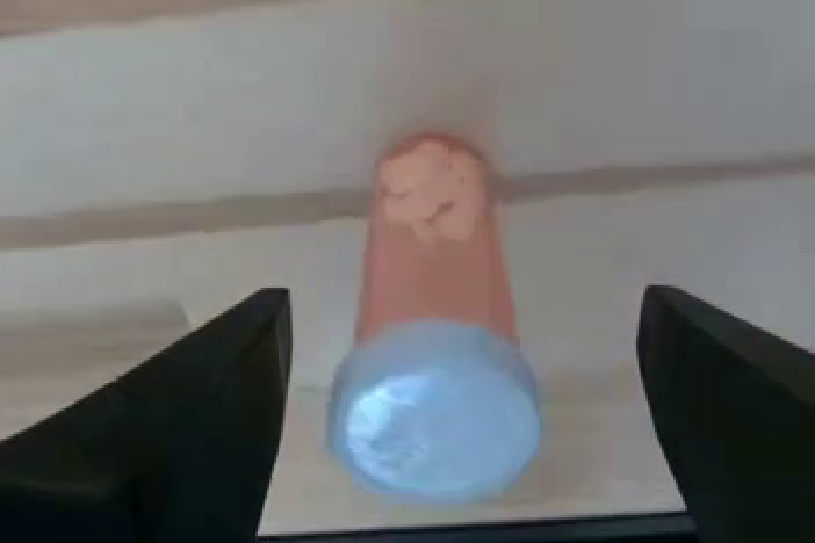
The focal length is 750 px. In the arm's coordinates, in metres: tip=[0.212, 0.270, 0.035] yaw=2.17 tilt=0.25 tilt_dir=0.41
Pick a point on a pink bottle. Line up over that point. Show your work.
Pink bottle: at (433, 411)
Going straight down, the gripper lands at: (468, 316)
Offset right in the image: about -0.005 m
Offset up in the image: about 0.003 m
Image right, in the arm's axes = (cos(yaw), sin(yaw)) = (cos(2.17), sin(2.17)) = (-0.564, 0.826)
Image up, in the arm's axes = (-sin(yaw), cos(yaw)) = (-0.826, -0.564)
Move = offset right * image right + offset up * image up = -0.005 * (-0.564, 0.826) + 0.003 * (-0.826, -0.564) = (0.000, -0.006) m
Goal = tip + move = (0.212, 0.270) + (0.000, -0.006) = (0.212, 0.264) m
Distance to move = sqrt(0.000^2 + (-0.006)^2) = 0.006 m
Lined up before the move (within 0.02 m)? 0.006 < 0.02, so yes
